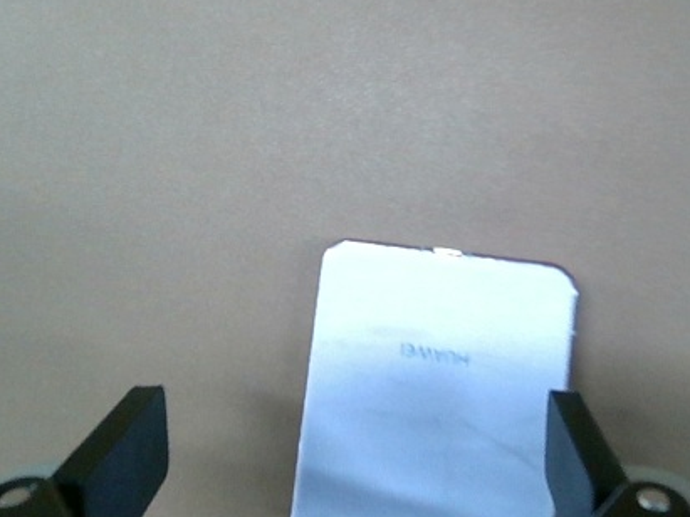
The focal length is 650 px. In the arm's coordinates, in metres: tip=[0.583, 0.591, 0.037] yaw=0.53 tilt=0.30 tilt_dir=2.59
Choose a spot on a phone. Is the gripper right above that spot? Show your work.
Phone: at (437, 393)
Going straight down, the gripper lands at: (383, 385)
Gap right in the image ≈ 0.016 m
Gap up in the image ≈ -0.002 m
Image right, in the arm's axes = (cos(yaw), sin(yaw)) = (cos(0.53), sin(0.53)) = (0.863, 0.506)
Image up, in the arm's axes = (-sin(yaw), cos(yaw)) = (-0.506, 0.863)
Move = gap right × image right + gap up × image up = 0.016 × (0.863, 0.506) + (-0.002) × (-0.506, 0.863) = (0.015, 0.006) m
Goal = tip + move = (0.583, 0.591) + (0.015, 0.006) = (0.598, 0.597) m
Distance to move = √(0.015² + 0.006²) = 0.016 m
Lined up (within 0.02 m)? 0.016 < 0.02, so yes
